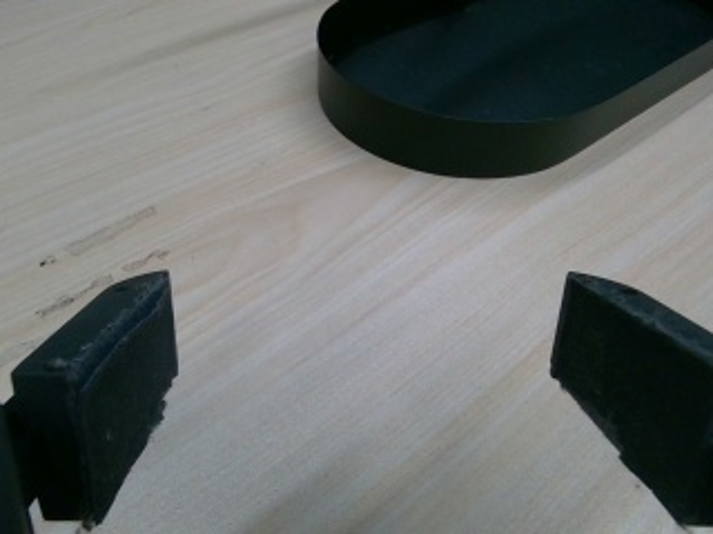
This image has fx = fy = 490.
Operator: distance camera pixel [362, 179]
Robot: 9.2 in
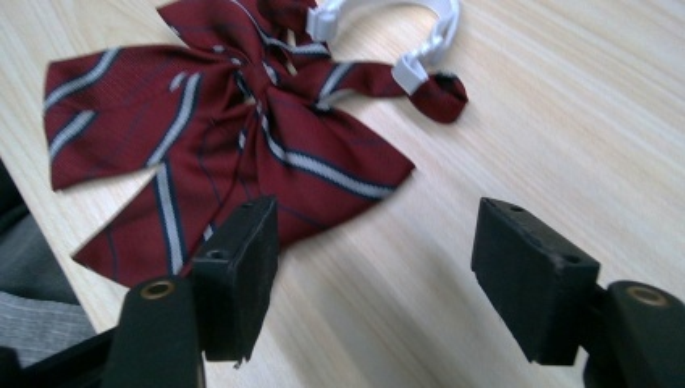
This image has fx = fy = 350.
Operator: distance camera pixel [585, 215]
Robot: 4.9 in
